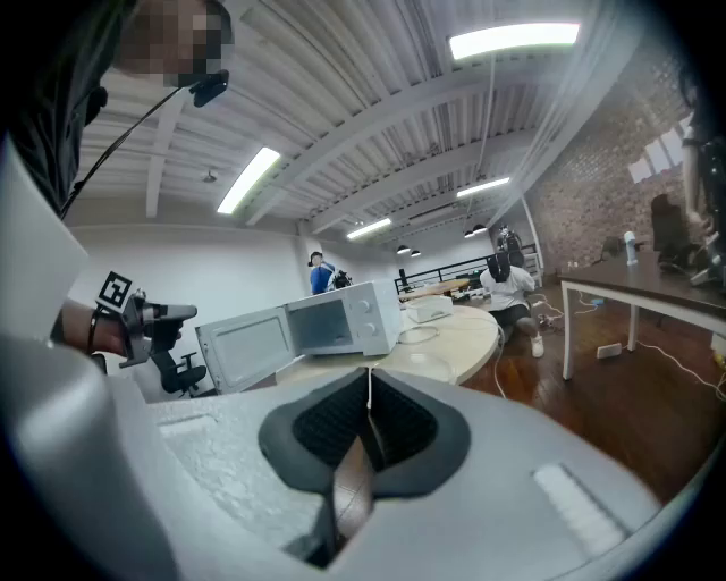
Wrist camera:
The Euclidean distance from point [245, 360] to the microwave seen at [307, 330] measures 27.5 cm.
In this photo, of the microwave seen at [307, 330] and point [253, 325], the one closer to the camera is point [253, 325].
The camera is separated from point [245, 360] by 45.9 cm.
In the comparison between point [307, 328] and point [347, 293], the closer to the camera is point [347, 293].
